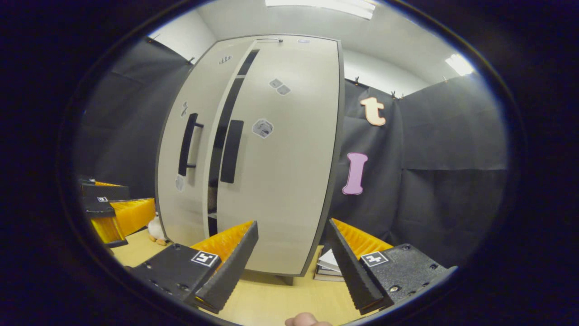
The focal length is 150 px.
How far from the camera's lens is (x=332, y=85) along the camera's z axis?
0.269 m

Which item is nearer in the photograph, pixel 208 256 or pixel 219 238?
pixel 208 256

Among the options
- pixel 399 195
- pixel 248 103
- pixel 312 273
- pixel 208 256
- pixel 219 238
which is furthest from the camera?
pixel 399 195

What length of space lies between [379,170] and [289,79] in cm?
86.5

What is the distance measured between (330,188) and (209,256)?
9.98 inches

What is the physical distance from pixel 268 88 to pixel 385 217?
1140 mm

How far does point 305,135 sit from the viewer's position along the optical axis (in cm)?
26.9

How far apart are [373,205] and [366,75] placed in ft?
3.778

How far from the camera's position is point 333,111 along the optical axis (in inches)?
10.67

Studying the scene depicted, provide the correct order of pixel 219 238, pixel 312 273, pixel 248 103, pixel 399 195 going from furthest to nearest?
pixel 399 195
pixel 312 273
pixel 248 103
pixel 219 238

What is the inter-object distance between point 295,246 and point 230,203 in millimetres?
180

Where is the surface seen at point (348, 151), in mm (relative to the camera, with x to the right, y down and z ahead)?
(365, -109, 858)

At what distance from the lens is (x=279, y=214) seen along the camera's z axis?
27.6 centimetres

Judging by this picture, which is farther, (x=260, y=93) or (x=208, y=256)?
(x=260, y=93)

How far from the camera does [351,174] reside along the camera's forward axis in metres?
0.862

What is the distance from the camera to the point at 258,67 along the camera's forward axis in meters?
0.254

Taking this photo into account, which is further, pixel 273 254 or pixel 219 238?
pixel 273 254

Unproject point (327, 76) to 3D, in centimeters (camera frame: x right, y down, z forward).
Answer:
(8.6, -23.7, 26.7)

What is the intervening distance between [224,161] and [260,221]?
6.13 inches

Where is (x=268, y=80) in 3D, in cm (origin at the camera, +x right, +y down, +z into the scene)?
(-4.8, -21.1, 25.7)

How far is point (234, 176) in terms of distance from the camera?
26.1 cm

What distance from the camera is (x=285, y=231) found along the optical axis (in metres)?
0.280

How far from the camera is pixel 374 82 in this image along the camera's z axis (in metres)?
0.819
